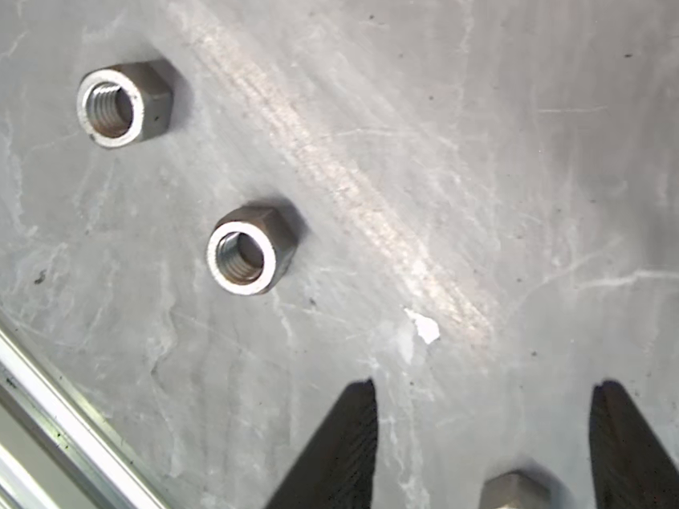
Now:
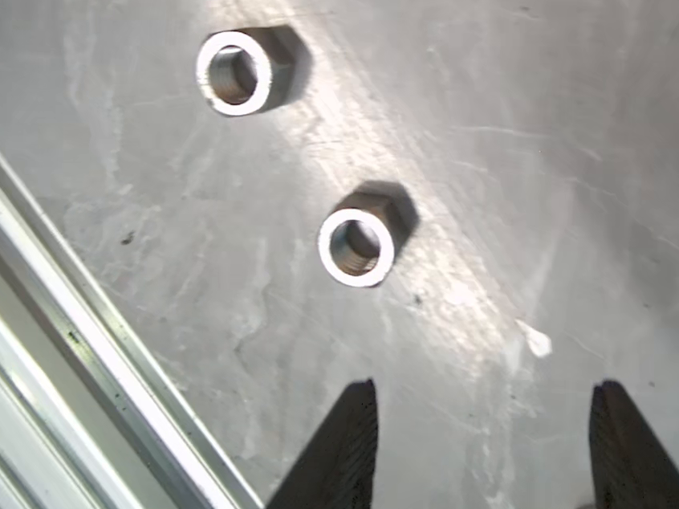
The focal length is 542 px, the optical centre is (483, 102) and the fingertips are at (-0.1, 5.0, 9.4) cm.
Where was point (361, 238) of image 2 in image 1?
[251, 248]
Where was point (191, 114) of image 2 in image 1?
[84, 151]
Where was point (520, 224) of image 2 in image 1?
[394, 218]
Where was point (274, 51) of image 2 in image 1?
[146, 83]
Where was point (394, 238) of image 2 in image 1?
[276, 245]
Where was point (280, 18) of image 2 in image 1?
[154, 52]
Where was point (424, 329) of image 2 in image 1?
[322, 329]
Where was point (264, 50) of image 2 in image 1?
[135, 83]
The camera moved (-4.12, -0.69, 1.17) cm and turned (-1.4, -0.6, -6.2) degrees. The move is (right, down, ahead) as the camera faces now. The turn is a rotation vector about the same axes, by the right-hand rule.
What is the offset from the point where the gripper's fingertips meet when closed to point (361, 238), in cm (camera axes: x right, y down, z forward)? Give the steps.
Match in image 1: (251, 248)
Lens distortion: small
Corrected for the turn = (251, 248) rotated by (1.4, 0.6, 6.2) degrees = (245, 208)
Shift in x = 245 - 361 = -116 px
Pixels from centre = 245 - 483 = -238 px
Depth = (focal length * move right - pixels from centre * move ahead) / shift = (542 * (-4.12) - (-238) * 1.17) / (-116) = (-2233.04 - (-278.46)) / (-116) = -1954.58 / (-116) = 16.8 cm
Right of the camera ≈ -3.8 cm
Down from the camera ≈ 3.9 cm
Offset = (right, down, depth) - fingertips = (-3.8, 3.9, 16.8) - (-0.1, 5.0, 9.4) = (-3.7, -1.1, 7.4) cm
If I closed now, would that point be between the fingertips? no
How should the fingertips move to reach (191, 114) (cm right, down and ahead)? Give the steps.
Match in image 1: (84, 151)
Lens distortion: small
Corrected for the turn = (84, 151) rotated by (1.4, 0.6, 6.2) degrees = (91, 95)
Shift in x = 91 - 191 = -100 px
Pixels from centre = 91 - 483 = -392 px
Depth = (focal length * move right - pixels from centre * move ahead) / shift = (542 * (-4.12) - (-392) * 1.17) / (-100) = (-2233.04 - (-458.64)) / (-100) = -1774.4 / (-100) = 17.7 cm
Right of the camera = (x - centre x) * depth / focal length = (191 - 483) * 17.7 / 542 = -9.5 cm
Down from the camera = (y - centre y) * depth / focal length = (114 - 102) * 17.7 / 542 = 0.4 cm
Offset = (right, down, depth) - fingertips = (-9.5, 0.4, 17.7) - (-0.1, 5.0, 9.4) = (-9.4, -4.6, 8.3) cm
If I closed now, would that point be between the fingertips? no
